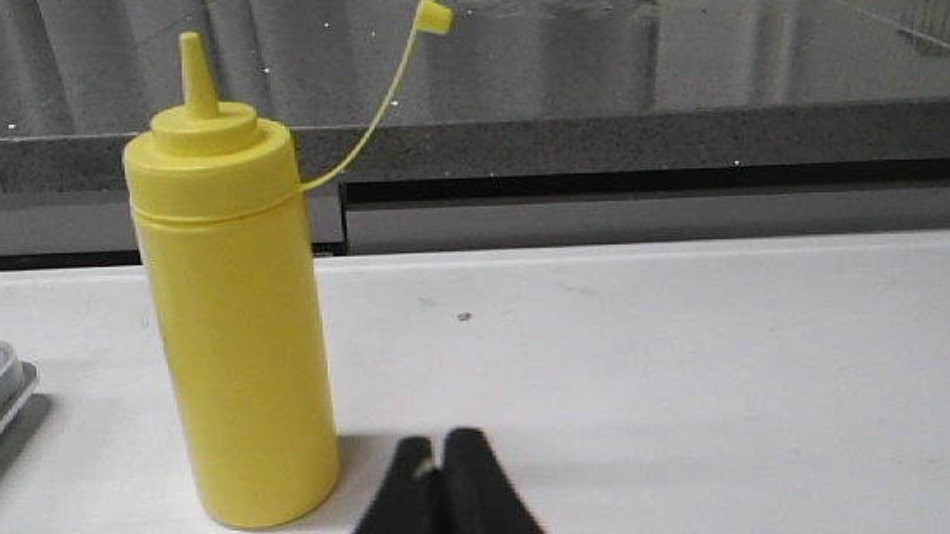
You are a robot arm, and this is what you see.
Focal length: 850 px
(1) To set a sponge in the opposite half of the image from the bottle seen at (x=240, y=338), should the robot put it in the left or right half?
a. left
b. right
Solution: b
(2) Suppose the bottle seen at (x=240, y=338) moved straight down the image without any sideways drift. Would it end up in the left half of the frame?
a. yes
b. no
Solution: a
